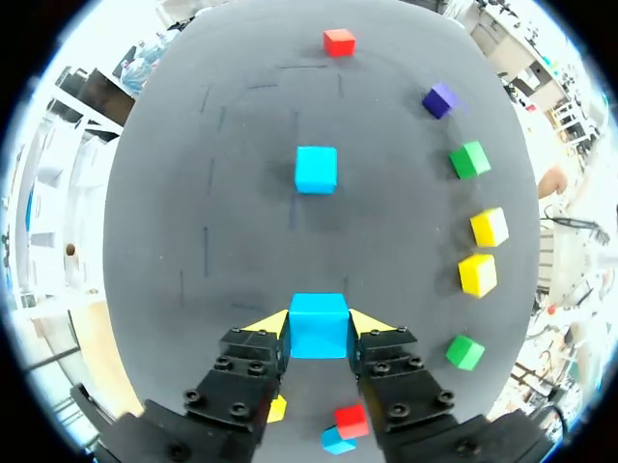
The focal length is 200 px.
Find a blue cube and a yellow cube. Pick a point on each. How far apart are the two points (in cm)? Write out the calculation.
Blue cube: at (316, 161), depth ≈ 14.6 cm
Yellow cube: at (477, 269), depth ≈ 14.3 cm
Difference across the image ≈ 17.2 cm
Depth difference = 14.6 - 14.3 = 0.3 cm
Straight-line distance = sqrt(difference across the image^2 + depth difference^2) = sqrt(17.2^2 + 0.3^2) = 17.2 cm
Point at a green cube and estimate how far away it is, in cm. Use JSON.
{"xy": [468, 159], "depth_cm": 15.0}
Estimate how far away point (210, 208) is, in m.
0.17
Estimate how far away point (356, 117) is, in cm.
17.9
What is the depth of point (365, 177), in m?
0.18
